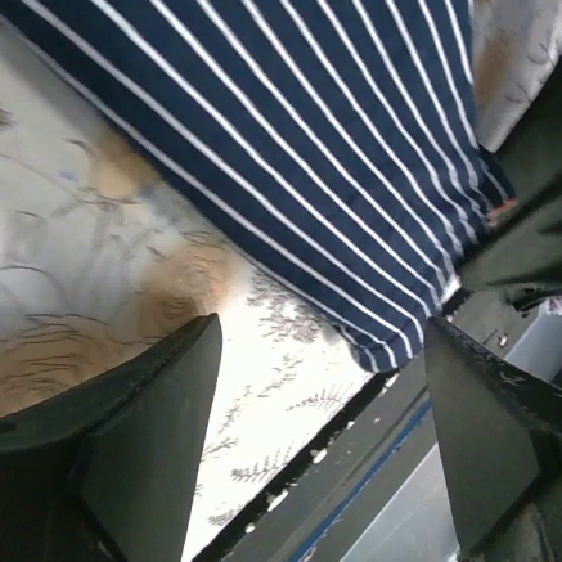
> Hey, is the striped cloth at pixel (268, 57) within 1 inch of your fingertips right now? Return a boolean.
False
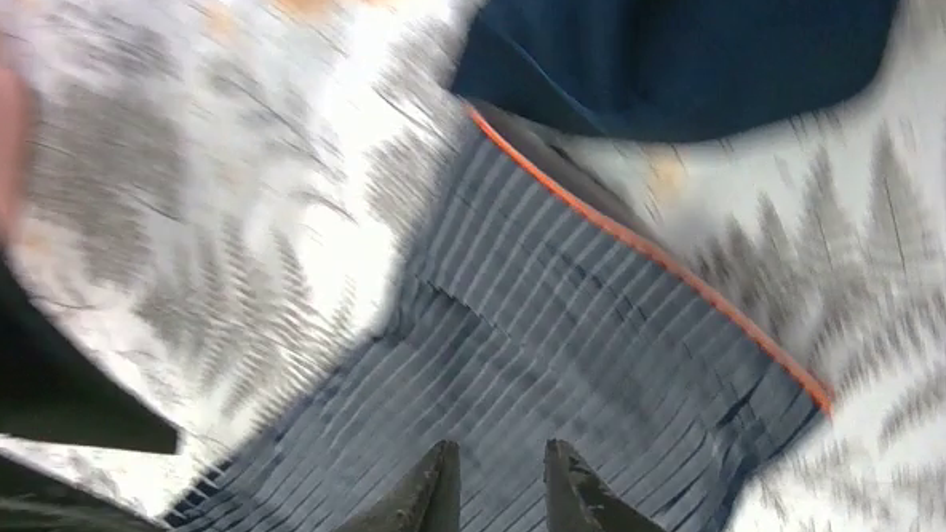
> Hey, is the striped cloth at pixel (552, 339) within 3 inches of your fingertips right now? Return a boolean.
False
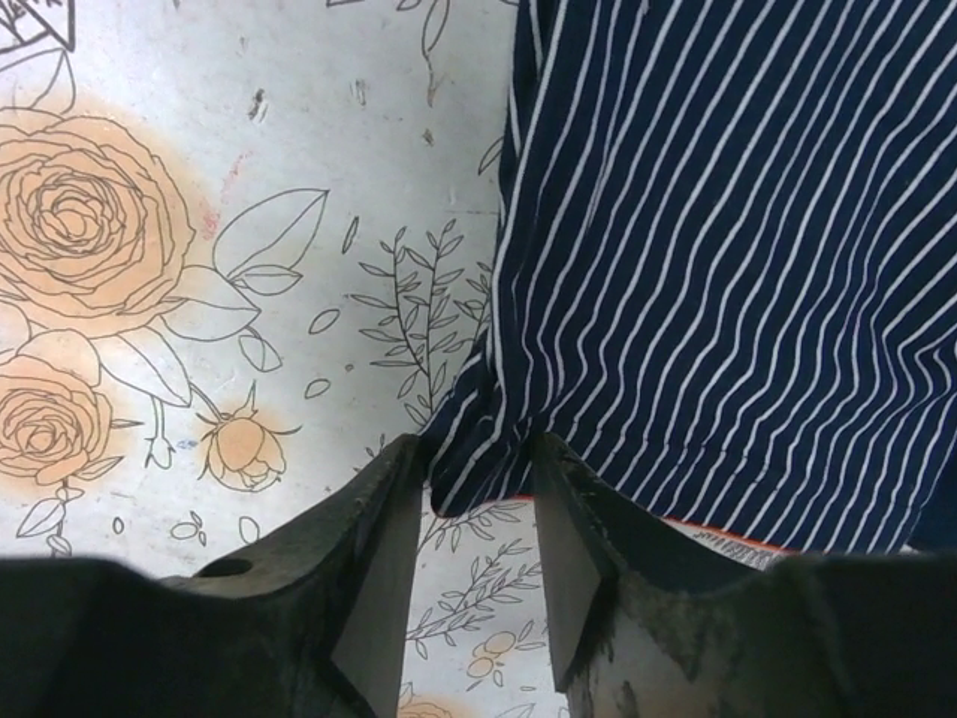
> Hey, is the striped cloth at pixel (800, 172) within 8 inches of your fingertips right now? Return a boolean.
True
